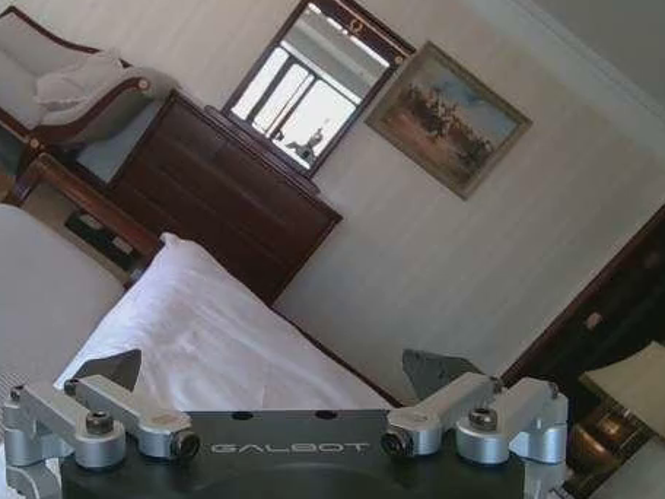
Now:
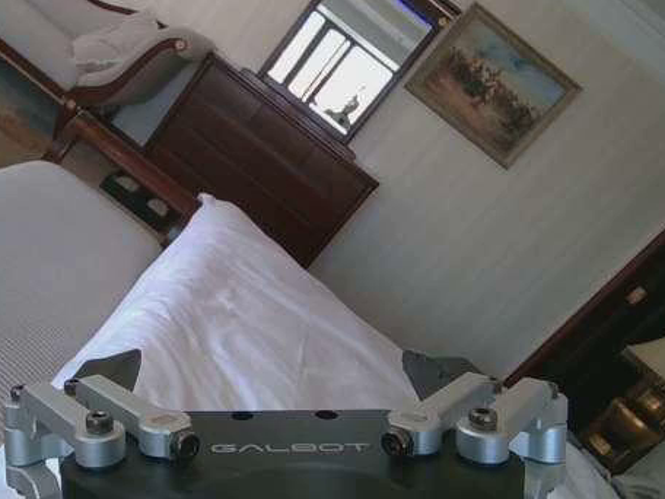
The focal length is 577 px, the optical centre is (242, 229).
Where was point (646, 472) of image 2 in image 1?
[609, 496]
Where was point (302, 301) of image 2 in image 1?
[265, 340]
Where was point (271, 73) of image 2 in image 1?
[235, 110]
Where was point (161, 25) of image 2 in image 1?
[124, 64]
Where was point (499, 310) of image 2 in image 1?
[463, 338]
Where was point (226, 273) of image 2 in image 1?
[188, 315]
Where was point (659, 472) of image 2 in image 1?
[621, 495]
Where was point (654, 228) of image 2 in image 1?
[605, 255]
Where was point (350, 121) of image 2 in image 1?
[315, 155]
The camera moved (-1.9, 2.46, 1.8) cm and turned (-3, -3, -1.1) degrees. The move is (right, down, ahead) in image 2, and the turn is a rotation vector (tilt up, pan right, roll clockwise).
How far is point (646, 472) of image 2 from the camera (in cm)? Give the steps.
In image 1: (609, 496)
Lens distortion: small
Without the rotation = (609, 496) rotated by (3, 3, 1.1) degrees = (639, 476)
Disparity in x = 639 - 646 = -7 px, too small to triangulate
Depth ~ 246.7 cm
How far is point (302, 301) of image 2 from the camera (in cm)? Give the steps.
In image 1: (265, 340)
Lens distortion: small
Without the rotation = (265, 340) rotated by (3, 3, 1.1) degrees = (293, 310)
Disparity in x = 293 - 302 = -9 px, too small to triangulate
Depth ~ 146.6 cm
